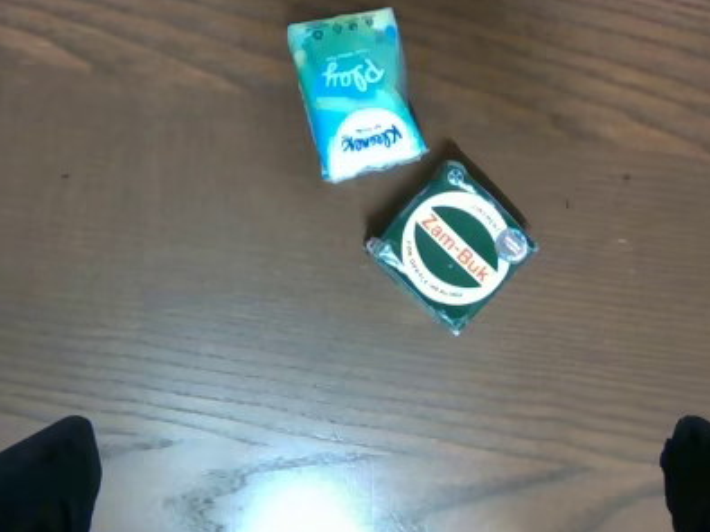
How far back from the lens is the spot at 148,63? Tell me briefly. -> The depth at the spot at 148,63 is 11.7 inches.
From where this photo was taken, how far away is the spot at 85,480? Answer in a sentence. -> The spot at 85,480 has a depth from the camera of 3.9 inches.
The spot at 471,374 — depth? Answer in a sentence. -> From the lens, the spot at 471,374 is about 12.4 inches away.
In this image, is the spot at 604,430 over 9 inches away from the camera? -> Yes.
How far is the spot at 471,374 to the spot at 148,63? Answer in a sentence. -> As the crow flies, the spot at 471,374 to the spot at 148,63 is 9.2 inches.
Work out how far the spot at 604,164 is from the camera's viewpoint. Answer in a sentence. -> The spot at 604,164 appears at a camera distance of 12.5 inches.
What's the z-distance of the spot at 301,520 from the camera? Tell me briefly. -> The spot at 301,520 sits 12.3 inches from the camera.
